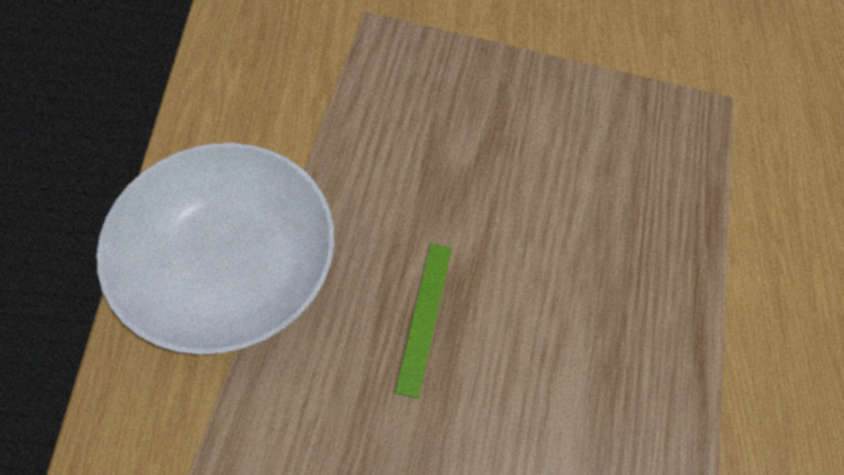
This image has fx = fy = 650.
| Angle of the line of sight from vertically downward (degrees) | 25 |
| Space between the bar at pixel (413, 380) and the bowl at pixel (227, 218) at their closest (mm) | 65 |
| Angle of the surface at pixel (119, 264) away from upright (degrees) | 38 |
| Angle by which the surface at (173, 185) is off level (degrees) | 48 |
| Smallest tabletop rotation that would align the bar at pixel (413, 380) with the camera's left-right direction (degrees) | 78 |
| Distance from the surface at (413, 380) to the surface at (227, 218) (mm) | 171 |
